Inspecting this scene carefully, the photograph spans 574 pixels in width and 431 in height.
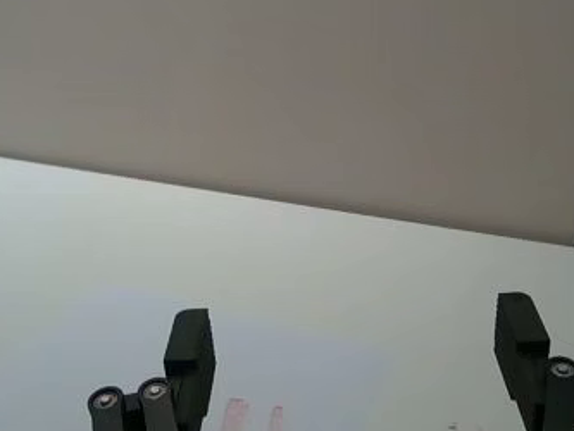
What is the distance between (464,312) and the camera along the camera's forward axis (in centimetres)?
45.6

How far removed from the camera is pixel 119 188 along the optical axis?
61.1 cm

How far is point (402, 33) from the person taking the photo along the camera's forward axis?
49.4cm

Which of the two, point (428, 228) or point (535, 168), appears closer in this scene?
point (535, 168)

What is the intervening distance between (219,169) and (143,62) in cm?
11.3

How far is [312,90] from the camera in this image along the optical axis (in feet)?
1.772

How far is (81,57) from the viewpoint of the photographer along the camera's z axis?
1.966 feet

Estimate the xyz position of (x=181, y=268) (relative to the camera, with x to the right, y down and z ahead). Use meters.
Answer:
(-0.076, 0.037, 0.507)

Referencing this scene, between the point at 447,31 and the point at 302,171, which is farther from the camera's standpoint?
the point at 302,171

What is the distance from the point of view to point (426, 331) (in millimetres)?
443

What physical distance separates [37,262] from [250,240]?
6.16 inches

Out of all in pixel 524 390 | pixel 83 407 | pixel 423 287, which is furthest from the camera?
pixel 423 287

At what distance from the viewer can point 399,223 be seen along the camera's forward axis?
554 mm

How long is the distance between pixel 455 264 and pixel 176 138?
266 millimetres

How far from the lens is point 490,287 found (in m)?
0.479

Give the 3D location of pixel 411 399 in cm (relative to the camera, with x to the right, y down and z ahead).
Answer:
(7.1, 10.4, 39.5)

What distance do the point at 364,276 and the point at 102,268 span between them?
0.623 feet

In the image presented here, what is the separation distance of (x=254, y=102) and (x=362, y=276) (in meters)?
0.174

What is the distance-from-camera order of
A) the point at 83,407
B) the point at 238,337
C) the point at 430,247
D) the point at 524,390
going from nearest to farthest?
the point at 524,390, the point at 83,407, the point at 238,337, the point at 430,247

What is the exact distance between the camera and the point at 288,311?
46.3 centimetres

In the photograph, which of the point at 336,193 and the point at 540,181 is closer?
the point at 540,181

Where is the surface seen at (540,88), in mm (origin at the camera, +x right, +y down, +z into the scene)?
(186, -92, 479)

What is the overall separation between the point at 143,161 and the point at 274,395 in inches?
11.83
